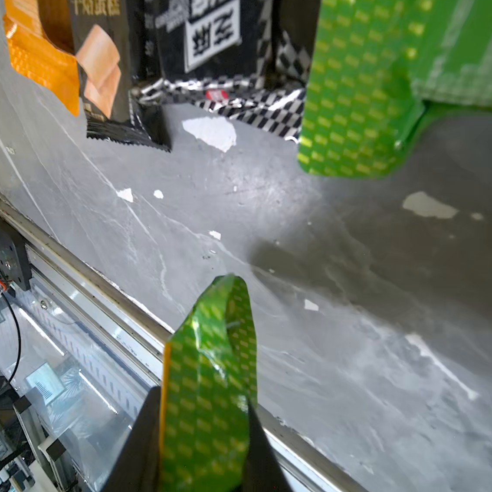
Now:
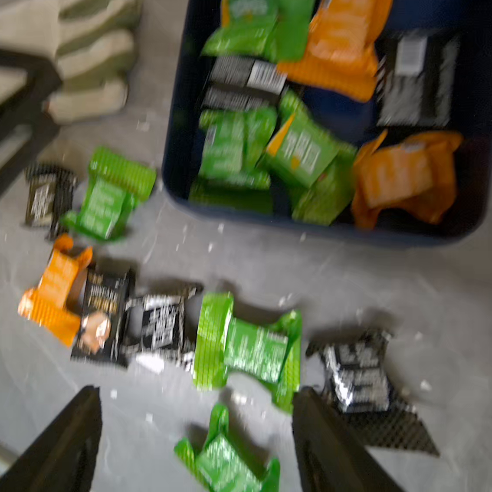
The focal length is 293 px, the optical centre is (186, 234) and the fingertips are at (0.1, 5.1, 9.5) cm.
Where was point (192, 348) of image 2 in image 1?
[300, 71]
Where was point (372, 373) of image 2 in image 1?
out of view
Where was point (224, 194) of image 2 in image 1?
out of view
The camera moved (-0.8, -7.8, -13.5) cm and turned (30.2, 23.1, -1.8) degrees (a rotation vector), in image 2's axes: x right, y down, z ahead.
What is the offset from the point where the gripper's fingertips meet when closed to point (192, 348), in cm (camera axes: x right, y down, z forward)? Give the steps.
Match in image 1: (300, 71)
Lens distortion: small, but non-square pixels can throw off triangulation
Depth: about 22.8 cm
Right of the camera: about 0.4 cm
Down from the camera: about 8.3 cm
From the fingertips = (right, down, depth) - fingertips = (0.4, 8.3, 22.8) - (0.1, 5.1, 9.5) = (0.3, 3.2, 13.3) cm
Would the fingertips close on that exact spot? no
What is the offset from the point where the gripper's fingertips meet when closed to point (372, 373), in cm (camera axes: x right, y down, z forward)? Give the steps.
Match in image 1: out of view, so can't triangulate
Depth: about 19.3 cm
Right of the camera: about 12.3 cm
Down from the camera: about 8.6 cm
From the fingertips = (right, down, depth) - fingertips = (12.3, 8.6, 19.3) - (0.1, 5.1, 9.5) = (12.2, 3.5, 9.8) cm
Would the fingertips close on that exact spot? no
